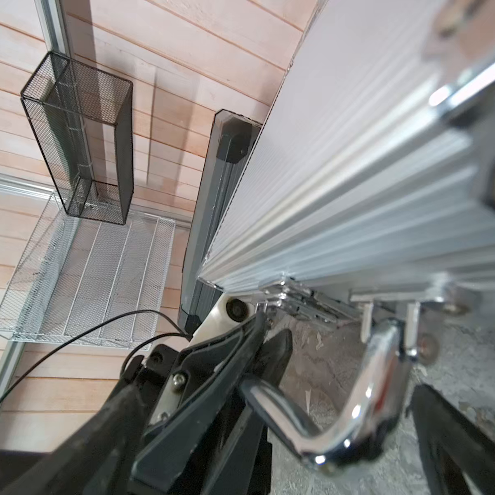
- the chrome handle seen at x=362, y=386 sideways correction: 0.020 metres right.
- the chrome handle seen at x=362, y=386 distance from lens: 0.069 metres.
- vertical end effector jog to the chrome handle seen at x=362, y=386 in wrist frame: 0.028 metres up.
